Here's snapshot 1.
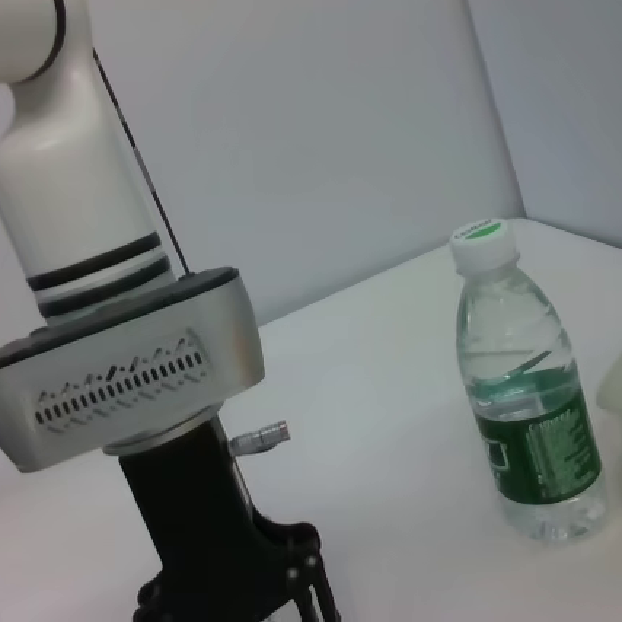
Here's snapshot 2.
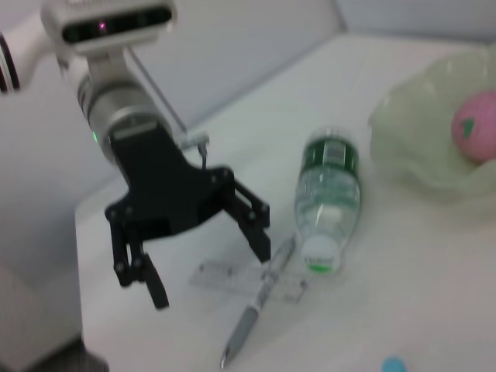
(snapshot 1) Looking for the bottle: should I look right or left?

right

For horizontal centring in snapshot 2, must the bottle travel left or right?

left

